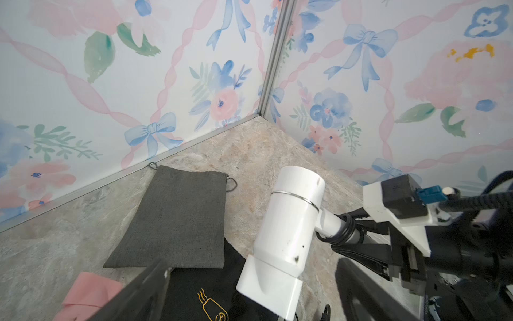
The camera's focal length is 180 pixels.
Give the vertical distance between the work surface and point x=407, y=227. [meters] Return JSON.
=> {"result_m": 0.283}
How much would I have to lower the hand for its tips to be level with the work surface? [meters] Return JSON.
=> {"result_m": 0.314}
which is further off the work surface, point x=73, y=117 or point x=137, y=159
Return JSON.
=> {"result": "point x=73, y=117"}
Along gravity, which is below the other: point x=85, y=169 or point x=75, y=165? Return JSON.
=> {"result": "point x=85, y=169"}
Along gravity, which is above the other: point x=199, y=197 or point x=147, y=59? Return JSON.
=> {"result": "point x=147, y=59"}
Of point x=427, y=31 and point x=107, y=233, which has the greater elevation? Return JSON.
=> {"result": "point x=427, y=31"}
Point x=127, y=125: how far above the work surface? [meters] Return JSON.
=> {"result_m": 0.104}
